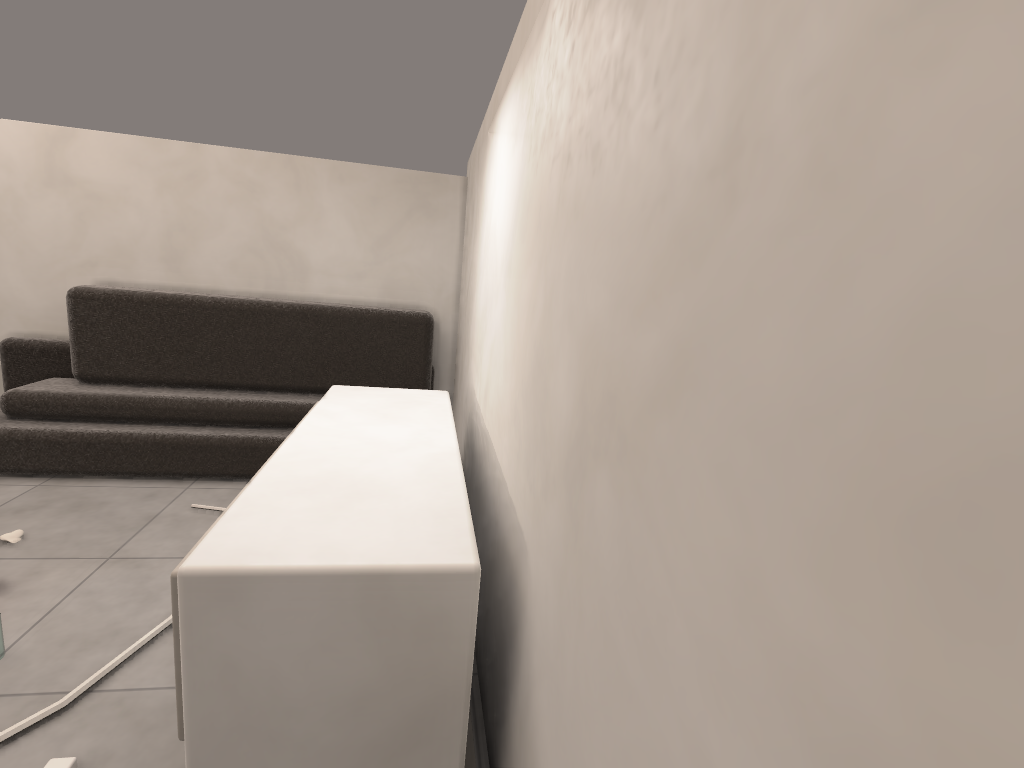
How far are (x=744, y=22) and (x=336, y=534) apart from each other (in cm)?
87.6

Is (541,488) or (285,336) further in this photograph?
(285,336)

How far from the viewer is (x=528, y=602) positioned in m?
0.850

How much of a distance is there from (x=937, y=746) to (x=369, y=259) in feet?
9.657

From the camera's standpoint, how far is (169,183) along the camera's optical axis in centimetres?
261.9

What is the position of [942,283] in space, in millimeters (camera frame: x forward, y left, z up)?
(197, -165, 39)

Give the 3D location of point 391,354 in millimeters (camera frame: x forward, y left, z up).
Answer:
(2761, 650, 159)

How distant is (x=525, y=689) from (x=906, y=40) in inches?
35.72

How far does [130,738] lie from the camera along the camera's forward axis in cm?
112.8

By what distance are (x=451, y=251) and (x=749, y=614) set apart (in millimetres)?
2802

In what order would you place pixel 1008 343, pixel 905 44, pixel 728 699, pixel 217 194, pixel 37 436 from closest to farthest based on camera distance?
pixel 1008 343 < pixel 905 44 < pixel 728 699 < pixel 37 436 < pixel 217 194

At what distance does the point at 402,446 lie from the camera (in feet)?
4.491

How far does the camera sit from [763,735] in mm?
281

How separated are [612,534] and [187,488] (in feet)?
8.017

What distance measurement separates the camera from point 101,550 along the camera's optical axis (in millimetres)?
1808

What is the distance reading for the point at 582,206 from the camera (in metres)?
0.669

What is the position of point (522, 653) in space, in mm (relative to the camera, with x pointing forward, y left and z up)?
(874, -18, -460)

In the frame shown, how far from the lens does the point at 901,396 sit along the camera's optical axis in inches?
8.31

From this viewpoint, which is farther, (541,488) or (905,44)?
(541,488)

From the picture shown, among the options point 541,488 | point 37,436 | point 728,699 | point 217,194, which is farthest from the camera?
point 217,194

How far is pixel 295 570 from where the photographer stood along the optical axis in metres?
0.788

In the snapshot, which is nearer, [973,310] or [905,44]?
[973,310]

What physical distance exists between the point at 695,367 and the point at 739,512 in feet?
0.355
